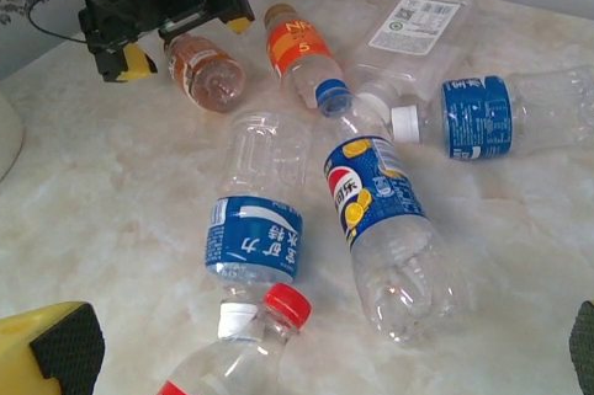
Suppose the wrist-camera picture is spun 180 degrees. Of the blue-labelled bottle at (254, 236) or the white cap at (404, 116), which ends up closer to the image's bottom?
the white cap
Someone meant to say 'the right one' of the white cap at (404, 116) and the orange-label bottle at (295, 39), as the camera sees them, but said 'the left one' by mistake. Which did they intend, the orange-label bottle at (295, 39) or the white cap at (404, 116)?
the white cap
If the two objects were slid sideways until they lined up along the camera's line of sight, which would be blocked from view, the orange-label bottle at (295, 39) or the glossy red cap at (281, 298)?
the orange-label bottle
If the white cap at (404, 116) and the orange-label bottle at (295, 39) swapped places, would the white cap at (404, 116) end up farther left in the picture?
yes
